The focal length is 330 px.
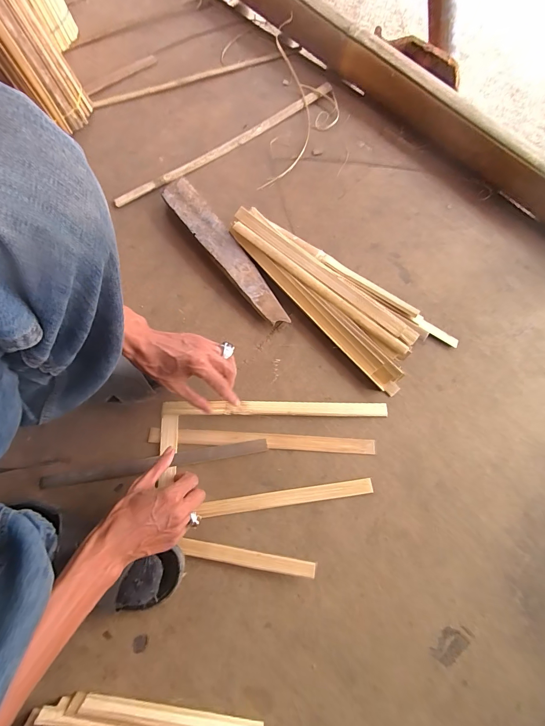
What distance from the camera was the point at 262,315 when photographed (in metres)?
0.533

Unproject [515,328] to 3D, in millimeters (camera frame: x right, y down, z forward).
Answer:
(398, -56, 533)

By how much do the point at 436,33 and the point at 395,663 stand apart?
3.632 feet

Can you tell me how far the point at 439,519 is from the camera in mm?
467

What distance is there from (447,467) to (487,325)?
242mm

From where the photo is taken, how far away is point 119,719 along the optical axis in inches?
15.65

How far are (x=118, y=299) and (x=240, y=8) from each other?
34.28 inches

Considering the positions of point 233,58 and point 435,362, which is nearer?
point 435,362

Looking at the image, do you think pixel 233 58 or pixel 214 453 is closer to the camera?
pixel 214 453

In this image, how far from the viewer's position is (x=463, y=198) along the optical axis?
59.9 cm

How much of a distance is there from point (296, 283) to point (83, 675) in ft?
2.037

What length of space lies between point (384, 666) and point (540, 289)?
0.614m

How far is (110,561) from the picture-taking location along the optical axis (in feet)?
1.164

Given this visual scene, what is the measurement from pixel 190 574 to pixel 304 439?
0.245 metres

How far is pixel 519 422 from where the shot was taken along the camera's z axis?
49.9 cm

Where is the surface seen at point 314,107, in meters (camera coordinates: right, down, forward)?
(0.085, -0.510, 0.650)

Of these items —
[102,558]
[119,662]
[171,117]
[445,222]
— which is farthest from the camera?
[171,117]

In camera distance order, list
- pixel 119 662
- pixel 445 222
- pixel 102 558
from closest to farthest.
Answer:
pixel 102 558
pixel 119 662
pixel 445 222

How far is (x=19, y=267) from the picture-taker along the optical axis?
0.481 ft

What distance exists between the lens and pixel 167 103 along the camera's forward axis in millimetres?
666

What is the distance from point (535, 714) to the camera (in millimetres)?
415

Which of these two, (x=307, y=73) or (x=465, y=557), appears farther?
(x=307, y=73)

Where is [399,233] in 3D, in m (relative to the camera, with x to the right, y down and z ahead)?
(0.223, -0.228, 0.572)
